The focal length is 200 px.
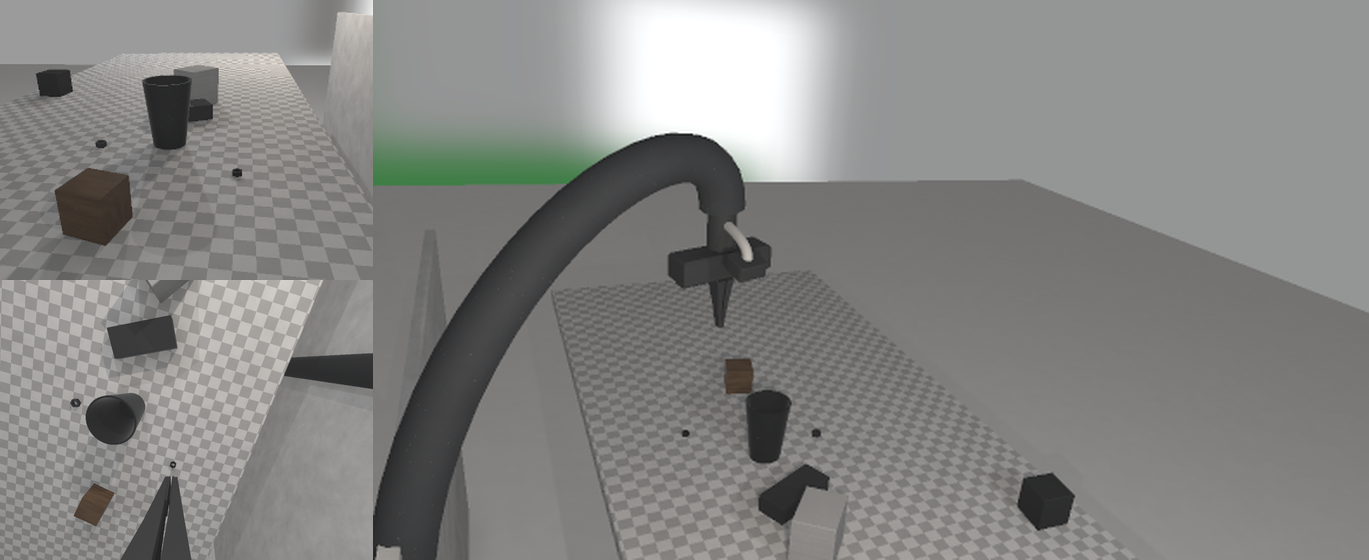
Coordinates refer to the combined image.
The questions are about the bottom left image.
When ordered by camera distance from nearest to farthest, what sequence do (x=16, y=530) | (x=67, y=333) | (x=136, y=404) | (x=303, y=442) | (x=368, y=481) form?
(x=136, y=404), (x=67, y=333), (x=368, y=481), (x=16, y=530), (x=303, y=442)

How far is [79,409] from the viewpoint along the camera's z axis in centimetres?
41.9

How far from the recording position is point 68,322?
1.226 ft

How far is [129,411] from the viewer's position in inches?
16.25

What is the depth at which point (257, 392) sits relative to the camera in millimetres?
396

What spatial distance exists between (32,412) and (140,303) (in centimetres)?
31.8

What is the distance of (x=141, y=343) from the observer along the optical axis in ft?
1.147

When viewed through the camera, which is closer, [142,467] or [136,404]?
[136,404]

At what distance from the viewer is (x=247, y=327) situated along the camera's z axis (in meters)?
0.365

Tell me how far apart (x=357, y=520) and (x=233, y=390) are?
0.369 meters

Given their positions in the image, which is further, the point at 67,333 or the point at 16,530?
the point at 16,530

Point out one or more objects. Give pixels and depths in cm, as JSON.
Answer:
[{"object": "cup", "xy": [115, 417], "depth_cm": 38.6}, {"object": "block", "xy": [94, 504], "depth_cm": 42.1}, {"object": "nut", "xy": [173, 466], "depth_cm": 44.5}, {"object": "box", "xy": [143, 337], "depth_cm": 34.7}]

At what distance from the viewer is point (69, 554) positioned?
0.531 metres

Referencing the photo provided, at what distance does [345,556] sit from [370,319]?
57.3 centimetres

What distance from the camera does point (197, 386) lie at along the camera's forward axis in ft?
1.305

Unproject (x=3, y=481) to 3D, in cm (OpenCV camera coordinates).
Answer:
(-43.3, 14.6, 47.5)

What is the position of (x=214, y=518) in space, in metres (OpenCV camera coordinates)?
(0.068, 0.236, 0.482)

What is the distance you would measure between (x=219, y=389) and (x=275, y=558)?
58.2cm
